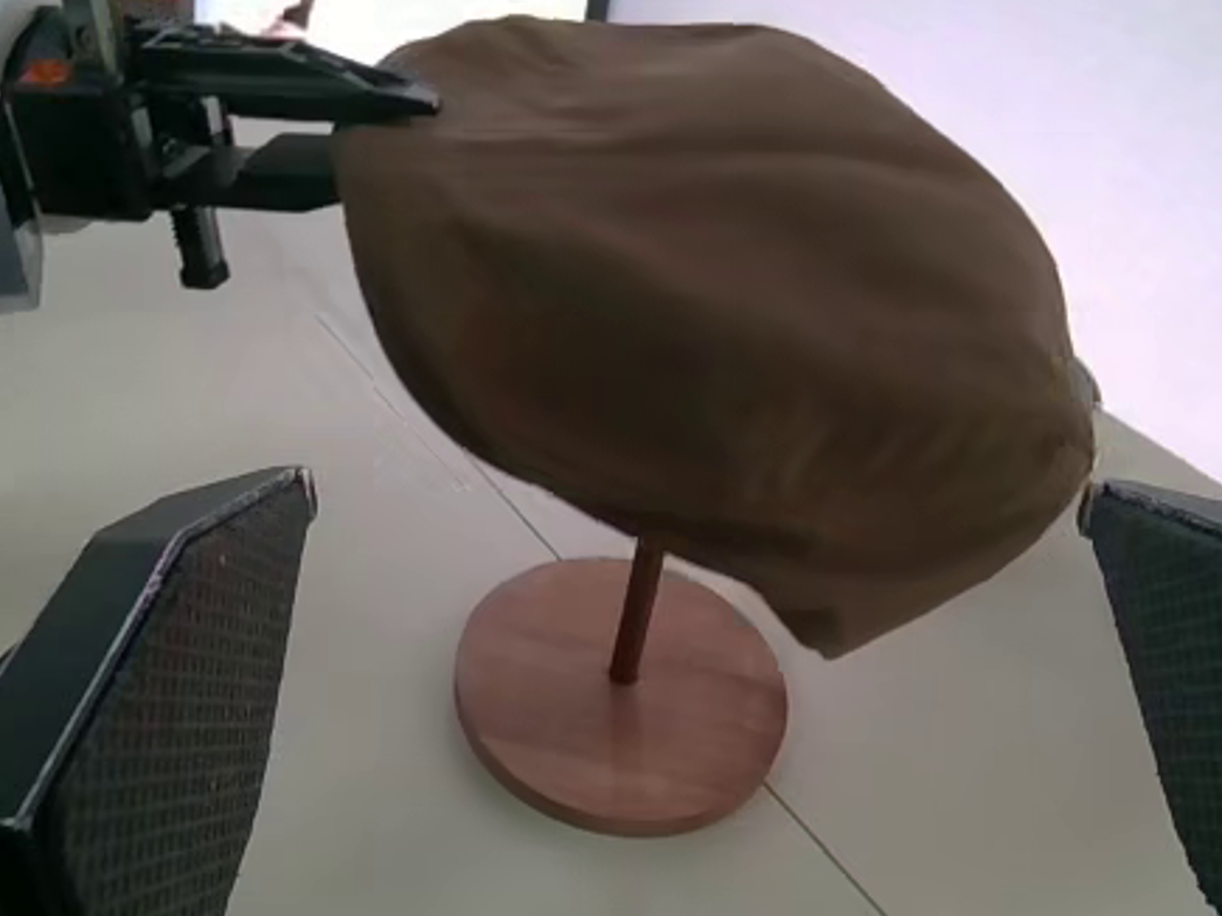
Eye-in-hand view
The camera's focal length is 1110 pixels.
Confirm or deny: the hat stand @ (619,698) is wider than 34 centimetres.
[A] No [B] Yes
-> [A] No
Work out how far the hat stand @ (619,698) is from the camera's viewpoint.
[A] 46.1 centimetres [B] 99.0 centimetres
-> [A] 46.1 centimetres
